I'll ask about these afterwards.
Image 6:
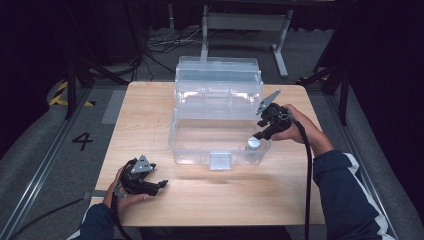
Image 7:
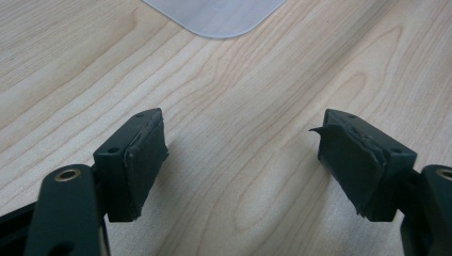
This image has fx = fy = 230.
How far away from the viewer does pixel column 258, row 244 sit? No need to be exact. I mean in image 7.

88 millimetres or so.

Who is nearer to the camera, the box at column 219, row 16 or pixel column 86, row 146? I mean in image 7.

Closer: pixel column 86, row 146

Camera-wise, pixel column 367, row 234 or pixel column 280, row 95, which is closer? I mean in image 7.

That would be pixel column 367, row 234.

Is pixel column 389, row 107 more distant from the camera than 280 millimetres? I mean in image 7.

no

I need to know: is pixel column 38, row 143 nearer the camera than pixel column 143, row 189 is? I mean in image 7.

no

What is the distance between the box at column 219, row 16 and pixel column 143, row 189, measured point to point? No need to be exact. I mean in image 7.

Looks like 114 millimetres.

